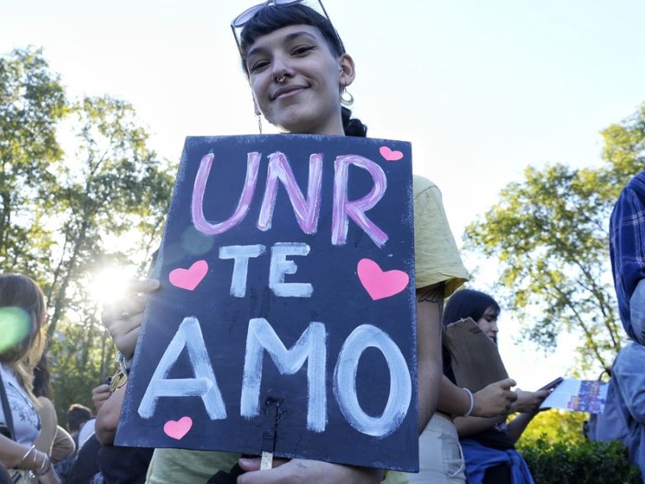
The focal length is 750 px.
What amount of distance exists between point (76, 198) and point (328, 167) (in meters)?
23.6

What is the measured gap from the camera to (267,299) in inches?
60.4

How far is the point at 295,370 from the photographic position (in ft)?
4.73

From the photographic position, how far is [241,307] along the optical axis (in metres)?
1.53

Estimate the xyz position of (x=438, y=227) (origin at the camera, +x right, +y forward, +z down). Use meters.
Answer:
(0.27, 1.79, -0.03)

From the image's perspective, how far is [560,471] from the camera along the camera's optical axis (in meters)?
6.78

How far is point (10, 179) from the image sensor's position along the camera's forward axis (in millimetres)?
23253

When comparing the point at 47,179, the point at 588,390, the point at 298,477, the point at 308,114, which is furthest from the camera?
the point at 47,179

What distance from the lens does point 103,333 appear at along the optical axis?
26.3 metres

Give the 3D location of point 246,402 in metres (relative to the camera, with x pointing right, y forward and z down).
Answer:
(-0.14, 1.42, 0.31)

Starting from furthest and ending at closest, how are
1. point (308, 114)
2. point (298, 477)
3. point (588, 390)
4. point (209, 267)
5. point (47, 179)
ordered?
point (47, 179) → point (588, 390) → point (308, 114) → point (209, 267) → point (298, 477)

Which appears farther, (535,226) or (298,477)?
(535,226)

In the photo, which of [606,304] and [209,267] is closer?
[209,267]

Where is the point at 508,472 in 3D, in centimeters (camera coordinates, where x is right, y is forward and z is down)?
(92, 383, 115)

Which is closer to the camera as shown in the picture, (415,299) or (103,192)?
(415,299)

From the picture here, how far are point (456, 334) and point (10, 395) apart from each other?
85.9 inches

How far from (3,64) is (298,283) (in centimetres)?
2441

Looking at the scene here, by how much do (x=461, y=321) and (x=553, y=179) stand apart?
22.4 meters

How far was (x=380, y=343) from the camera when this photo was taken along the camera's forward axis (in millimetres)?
1481

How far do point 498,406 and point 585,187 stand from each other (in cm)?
2221

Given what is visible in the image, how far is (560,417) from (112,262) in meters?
18.1

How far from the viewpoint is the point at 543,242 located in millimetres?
24826

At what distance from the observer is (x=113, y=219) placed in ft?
79.9
